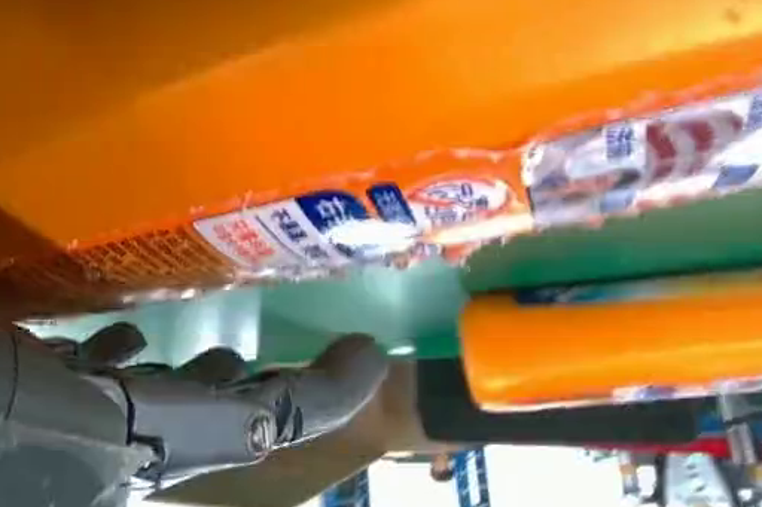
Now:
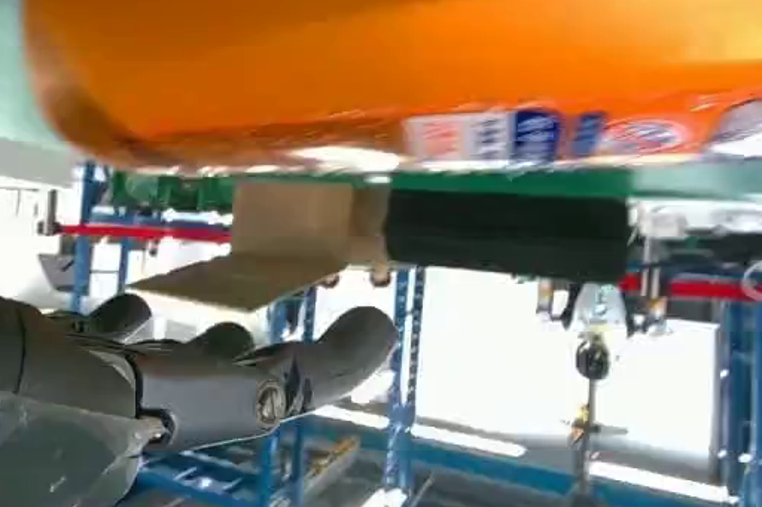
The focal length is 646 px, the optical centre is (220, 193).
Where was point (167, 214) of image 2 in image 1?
hidden
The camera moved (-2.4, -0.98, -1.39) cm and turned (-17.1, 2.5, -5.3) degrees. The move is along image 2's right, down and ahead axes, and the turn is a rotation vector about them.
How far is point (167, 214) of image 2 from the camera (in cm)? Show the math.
In image 1: hidden, so can't triangulate
Depth ~ 320.9 cm
